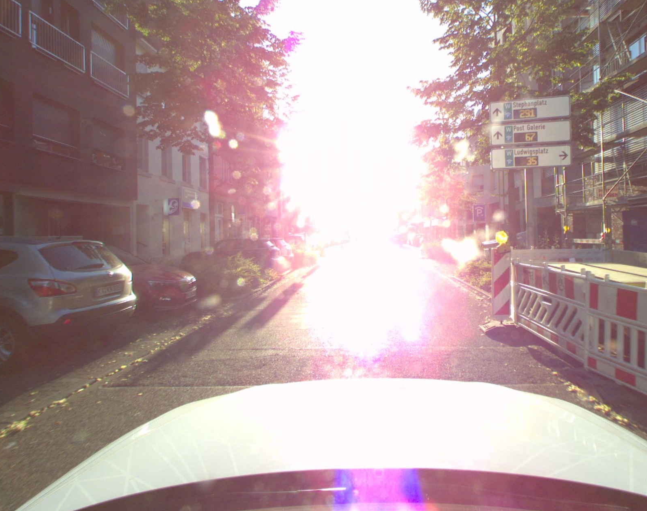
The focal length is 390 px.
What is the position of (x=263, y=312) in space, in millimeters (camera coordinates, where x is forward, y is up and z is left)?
(8368, -1122, 1166)

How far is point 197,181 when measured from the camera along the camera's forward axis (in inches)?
955

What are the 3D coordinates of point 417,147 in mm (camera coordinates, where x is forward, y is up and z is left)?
(12273, 3451, -3096)

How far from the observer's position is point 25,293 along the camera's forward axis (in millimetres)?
5109

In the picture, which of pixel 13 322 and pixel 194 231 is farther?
pixel 194 231

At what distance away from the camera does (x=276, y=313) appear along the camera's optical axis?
811 centimetres

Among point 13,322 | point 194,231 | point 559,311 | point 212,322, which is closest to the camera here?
point 559,311

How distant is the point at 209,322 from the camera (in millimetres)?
7692

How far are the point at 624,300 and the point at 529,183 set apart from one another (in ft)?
74.2

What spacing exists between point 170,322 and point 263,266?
6533 millimetres

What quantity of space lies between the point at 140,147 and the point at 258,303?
1311 cm

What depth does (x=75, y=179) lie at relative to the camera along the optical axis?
1441 cm

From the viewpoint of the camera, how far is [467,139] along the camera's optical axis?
13375mm

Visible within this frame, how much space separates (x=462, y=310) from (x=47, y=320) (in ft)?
20.9

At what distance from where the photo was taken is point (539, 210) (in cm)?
2182

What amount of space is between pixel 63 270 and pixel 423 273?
11230 millimetres

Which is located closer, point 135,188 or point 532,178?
point 135,188

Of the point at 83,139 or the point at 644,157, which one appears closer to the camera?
the point at 644,157

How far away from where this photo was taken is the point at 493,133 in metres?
8.94

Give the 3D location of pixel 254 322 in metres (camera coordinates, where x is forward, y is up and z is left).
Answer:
(7.40, -1.18, 1.20)

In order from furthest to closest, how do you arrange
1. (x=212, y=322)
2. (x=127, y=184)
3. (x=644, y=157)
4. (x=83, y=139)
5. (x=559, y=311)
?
(x=127, y=184)
(x=83, y=139)
(x=644, y=157)
(x=212, y=322)
(x=559, y=311)

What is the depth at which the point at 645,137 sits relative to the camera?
10961mm

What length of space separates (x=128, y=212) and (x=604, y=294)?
59.2ft
